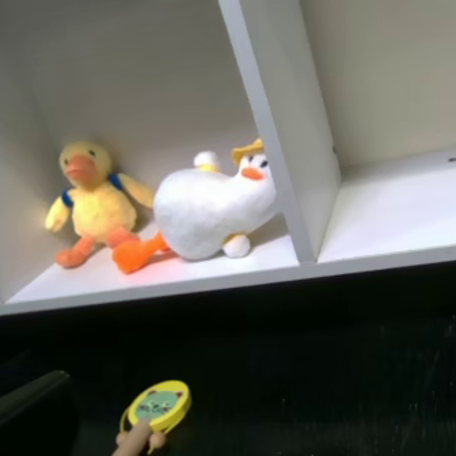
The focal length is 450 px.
<question>What movement along the gripper's own three axes takes its tips to the wooden handle seen at (130, 449)?</question>
<answer>11.5 cm left, 20.0 cm down, 13.2 cm forward</answer>
<question>whats the distance to the white plush duck seen at (212, 205) from the gripper fingers</question>
<answer>~26.7 cm</answer>
<question>If the gripper were to line up with the yellow plush duck seen at (97, 204), would it shift left or right?</question>
<answer>left</answer>
